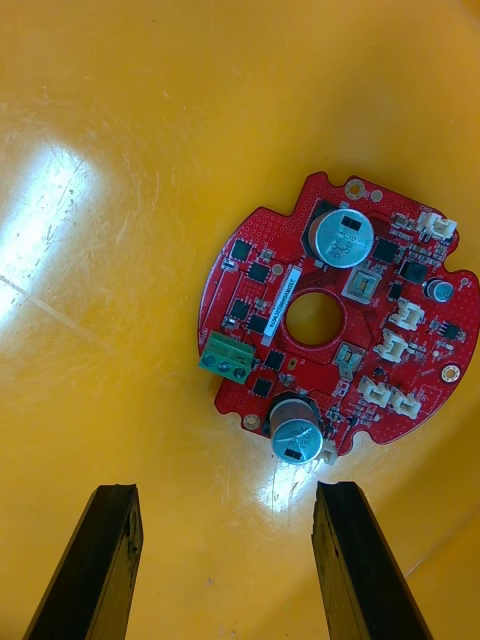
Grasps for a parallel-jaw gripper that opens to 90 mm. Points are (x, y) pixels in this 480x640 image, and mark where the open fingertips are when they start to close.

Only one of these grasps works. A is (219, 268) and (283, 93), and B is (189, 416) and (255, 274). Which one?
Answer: B

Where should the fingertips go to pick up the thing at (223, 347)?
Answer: [[208, 392], [250, 309]]

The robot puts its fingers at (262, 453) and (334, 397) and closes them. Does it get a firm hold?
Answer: Yes

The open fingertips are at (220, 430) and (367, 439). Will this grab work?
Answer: Yes

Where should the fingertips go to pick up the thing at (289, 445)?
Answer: [[240, 433], [351, 414]]

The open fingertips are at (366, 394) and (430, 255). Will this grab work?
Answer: No

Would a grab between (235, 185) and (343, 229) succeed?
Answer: No

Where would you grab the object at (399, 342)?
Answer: [[345, 313], [449, 347]]

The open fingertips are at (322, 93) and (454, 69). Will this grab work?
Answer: No

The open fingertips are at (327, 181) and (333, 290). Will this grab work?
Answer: Yes

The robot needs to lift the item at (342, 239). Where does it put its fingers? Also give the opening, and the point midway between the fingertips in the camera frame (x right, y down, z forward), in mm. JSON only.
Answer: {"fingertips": [[323, 298], [347, 171]], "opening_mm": 38, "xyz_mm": [31, -22, 118]}

